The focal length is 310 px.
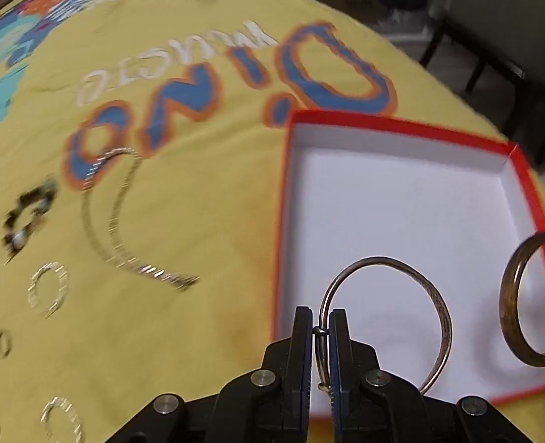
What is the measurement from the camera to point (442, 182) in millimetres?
234

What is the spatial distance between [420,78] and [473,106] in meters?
1.04

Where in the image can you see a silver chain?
[110, 215]

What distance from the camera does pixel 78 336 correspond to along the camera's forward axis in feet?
0.58

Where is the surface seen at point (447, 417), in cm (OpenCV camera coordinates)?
(4.1, 4.8, 5.6)

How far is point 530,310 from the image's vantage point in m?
0.17

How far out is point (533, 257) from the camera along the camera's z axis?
0.18 metres

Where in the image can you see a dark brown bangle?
(512, 296)

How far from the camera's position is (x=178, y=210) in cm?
22.7

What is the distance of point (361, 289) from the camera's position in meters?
0.19

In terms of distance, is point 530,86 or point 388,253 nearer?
point 388,253

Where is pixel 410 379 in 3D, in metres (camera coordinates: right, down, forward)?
(0.083, 0.098, 0.161)

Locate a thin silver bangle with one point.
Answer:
[439,311]

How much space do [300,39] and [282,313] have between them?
356 millimetres

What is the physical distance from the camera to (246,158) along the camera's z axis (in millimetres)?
251

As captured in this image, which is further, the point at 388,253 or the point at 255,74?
the point at 255,74

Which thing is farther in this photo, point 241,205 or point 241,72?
point 241,72

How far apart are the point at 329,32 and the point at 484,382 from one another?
1.498 ft

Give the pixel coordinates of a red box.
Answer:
(393,129)

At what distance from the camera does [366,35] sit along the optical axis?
1.331 ft

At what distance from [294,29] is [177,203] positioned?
325 mm
